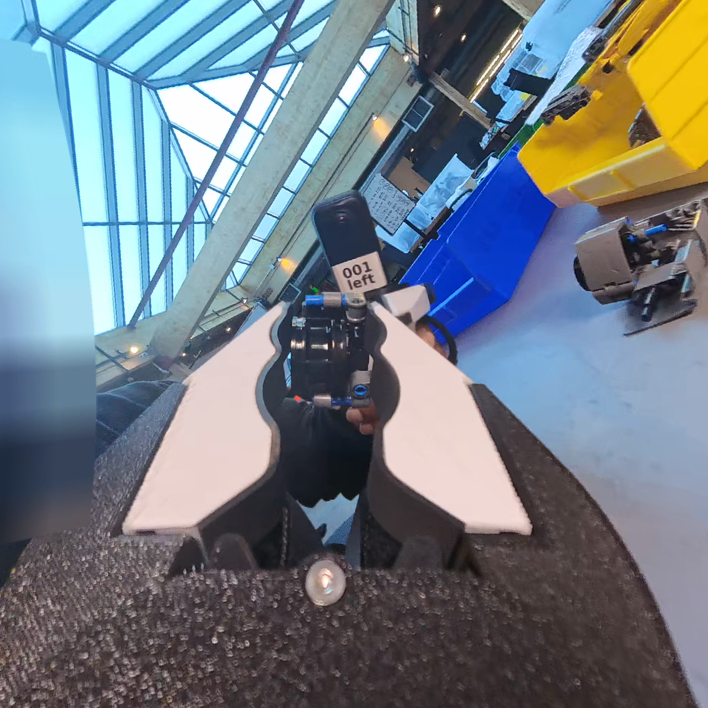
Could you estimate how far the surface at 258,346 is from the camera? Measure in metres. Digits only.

0.106

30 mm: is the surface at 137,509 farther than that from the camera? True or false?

True.

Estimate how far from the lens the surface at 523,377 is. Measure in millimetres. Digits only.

302

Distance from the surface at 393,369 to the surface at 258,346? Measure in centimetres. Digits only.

3.9

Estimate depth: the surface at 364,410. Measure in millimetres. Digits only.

289

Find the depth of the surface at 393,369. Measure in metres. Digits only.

0.100

